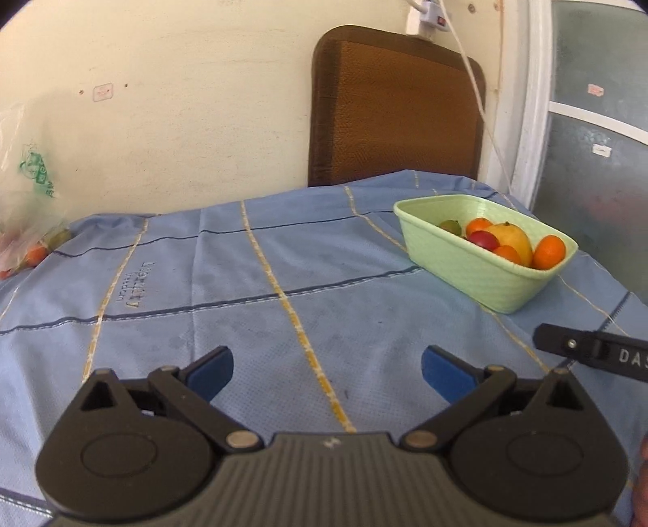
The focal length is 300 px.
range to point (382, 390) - 164 millimeters
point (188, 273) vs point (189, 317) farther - point (188, 273)
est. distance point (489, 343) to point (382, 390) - 95 millimeters
